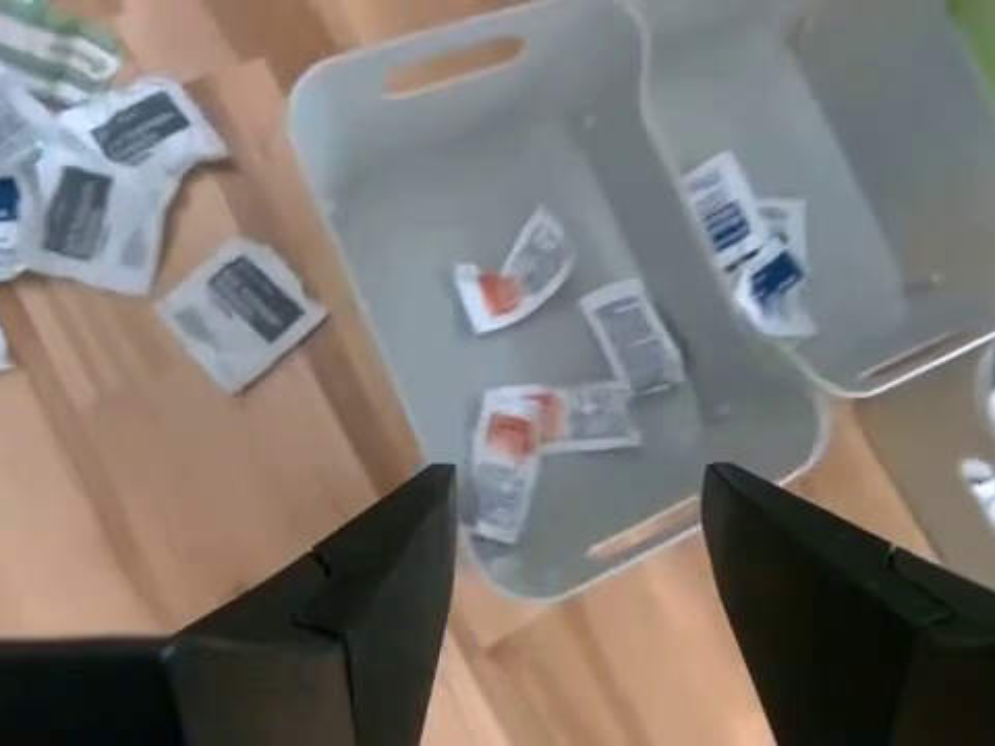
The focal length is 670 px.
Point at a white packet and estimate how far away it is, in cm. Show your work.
Location: (239, 313)
Edge pixels: (190, 355), (289, 269)
Size in pixels = sqrt((289 - 190)^2 + (355 - 269)^2) = 131 px
Real size ≈ 5.3 cm
Distance from the camera = focal length * real size / size in pixels = 670 * 5.3 / 131 = 27.1 cm
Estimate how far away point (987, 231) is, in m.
0.295
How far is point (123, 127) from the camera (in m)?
0.279
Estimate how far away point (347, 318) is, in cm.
29.0
